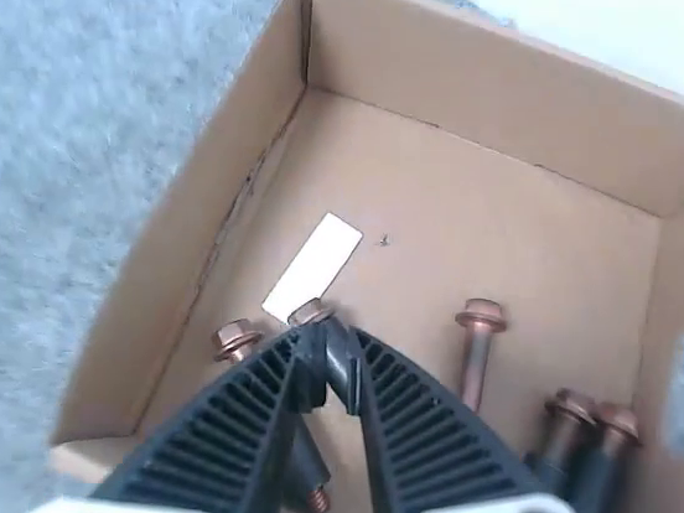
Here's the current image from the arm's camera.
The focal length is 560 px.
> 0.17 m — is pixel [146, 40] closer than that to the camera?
No.
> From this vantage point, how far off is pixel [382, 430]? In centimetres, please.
Maybe 9.6 cm.
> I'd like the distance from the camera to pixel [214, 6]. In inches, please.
About 10.6 in from the camera.
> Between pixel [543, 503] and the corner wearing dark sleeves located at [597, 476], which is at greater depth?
That would be the corner wearing dark sleeves located at [597, 476].
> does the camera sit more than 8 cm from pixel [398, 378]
Yes.
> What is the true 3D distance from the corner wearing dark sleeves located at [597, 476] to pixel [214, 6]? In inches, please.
Straight line: 10.2 in.
